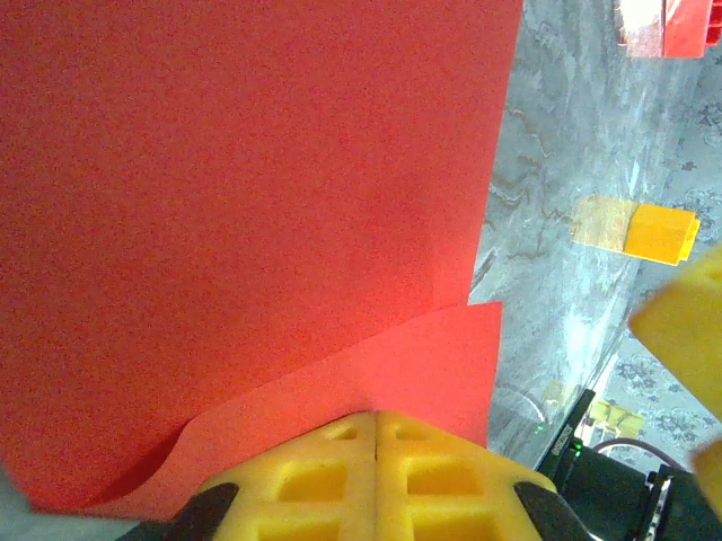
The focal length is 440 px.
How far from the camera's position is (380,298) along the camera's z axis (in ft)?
0.285

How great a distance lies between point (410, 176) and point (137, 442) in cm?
6.1

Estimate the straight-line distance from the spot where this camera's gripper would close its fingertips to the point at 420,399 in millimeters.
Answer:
20

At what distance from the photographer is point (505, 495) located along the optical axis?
0.060 metres

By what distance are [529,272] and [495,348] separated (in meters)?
0.042

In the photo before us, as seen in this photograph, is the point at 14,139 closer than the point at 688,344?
Yes

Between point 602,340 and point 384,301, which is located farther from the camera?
point 602,340

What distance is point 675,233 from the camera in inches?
12.76

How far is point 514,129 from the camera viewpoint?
11.6 cm

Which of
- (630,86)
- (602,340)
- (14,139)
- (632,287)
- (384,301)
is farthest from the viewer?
(632,287)

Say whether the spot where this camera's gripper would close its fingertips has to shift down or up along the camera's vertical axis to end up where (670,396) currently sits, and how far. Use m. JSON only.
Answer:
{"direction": "down", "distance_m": 0.138}

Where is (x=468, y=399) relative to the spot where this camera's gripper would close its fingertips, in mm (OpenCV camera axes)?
(29, 3, 38)

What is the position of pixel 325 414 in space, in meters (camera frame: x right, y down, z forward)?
(-0.008, 0.027, 0.082)

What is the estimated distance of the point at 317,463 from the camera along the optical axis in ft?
0.232

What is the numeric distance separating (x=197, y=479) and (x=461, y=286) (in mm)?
77

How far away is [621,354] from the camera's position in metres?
0.629

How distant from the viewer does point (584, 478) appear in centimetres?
35.0

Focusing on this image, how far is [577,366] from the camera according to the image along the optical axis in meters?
0.342

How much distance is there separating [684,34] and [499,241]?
0.654 feet

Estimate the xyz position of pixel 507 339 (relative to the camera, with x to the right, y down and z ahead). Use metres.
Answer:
(0.053, 0.026, 0.167)

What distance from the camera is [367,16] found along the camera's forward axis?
63 mm

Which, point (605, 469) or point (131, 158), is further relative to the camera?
point (605, 469)

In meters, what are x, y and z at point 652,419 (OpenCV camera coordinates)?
(0.410, 0.213, 0.627)

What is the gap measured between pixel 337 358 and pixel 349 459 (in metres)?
0.018

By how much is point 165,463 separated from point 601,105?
7.71 inches

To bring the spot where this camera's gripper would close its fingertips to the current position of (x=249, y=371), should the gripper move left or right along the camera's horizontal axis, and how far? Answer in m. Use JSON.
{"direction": "left", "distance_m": 0.018}

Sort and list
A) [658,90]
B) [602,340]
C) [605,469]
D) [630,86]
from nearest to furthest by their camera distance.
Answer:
1. [630,86]
2. [658,90]
3. [605,469]
4. [602,340]
